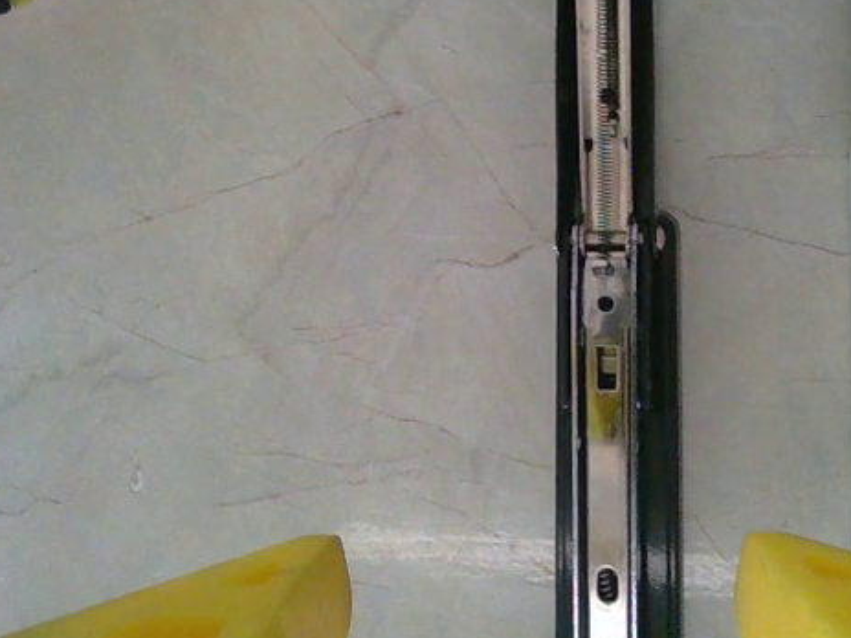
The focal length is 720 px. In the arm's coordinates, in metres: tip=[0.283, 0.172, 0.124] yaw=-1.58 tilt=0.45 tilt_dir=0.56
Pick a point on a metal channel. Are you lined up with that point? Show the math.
Metal channel: at (606, 409)
Spot straight below the gripper: (623, 416)
Offset right in the image ≈ -0.004 m
Offset up in the image ≈ 0.001 m
Image right, in the arm's axes = (cos(yaw), sin(yaw)) = (cos(-1.58), sin(-1.58)) = (-0.009, -1.000)
Image up, in the arm's axes = (-sin(yaw), cos(yaw)) = (1.000, -0.009)
Move = offset right × image right + offset up × image up = -0.004 × (-0.009, -1.000) + 0.001 × (1.000, -0.009) = (0.001, 0.004) m
Target = tip + move = (0.283, 0.172) + (0.001, 0.004) = (0.284, 0.176) m
Length of the move = √(0.001² + 0.004²) = 0.004 m
Lined up (within 0.02 m)? 0.004 < 0.02, so yes
